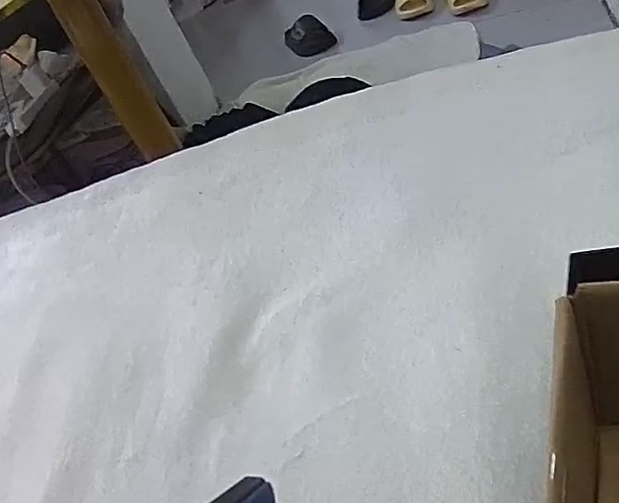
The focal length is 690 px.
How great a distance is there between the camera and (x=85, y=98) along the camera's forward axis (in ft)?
4.725

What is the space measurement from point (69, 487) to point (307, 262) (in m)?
0.250

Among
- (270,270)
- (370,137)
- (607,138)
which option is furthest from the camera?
(370,137)

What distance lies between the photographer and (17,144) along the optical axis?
1320mm

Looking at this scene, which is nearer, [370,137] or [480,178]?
[480,178]

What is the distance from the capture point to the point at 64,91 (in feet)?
4.635

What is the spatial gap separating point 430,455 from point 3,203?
126.9cm

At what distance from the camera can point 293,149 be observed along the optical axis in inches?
26.34

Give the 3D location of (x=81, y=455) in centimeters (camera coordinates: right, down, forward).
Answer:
(-18.0, 14.8, 49.3)

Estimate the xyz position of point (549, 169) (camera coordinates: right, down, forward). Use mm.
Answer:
(175, -63, 488)

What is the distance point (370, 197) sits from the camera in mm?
558

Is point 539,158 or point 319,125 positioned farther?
point 319,125

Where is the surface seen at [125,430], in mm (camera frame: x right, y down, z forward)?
(-141, 127, 490)

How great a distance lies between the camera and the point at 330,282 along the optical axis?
50.2 centimetres

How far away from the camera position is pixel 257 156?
691 mm

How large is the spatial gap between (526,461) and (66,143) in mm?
1349

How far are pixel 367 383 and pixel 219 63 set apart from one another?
211.9 cm

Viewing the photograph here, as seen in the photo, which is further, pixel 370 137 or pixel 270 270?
pixel 370 137

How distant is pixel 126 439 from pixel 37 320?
0.807 ft

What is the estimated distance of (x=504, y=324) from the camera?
39.9cm

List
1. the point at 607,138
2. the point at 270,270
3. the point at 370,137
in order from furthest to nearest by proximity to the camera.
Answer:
1. the point at 370,137
2. the point at 270,270
3. the point at 607,138

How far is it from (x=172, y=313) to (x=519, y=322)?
295 millimetres

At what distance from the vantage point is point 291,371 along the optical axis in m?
0.453
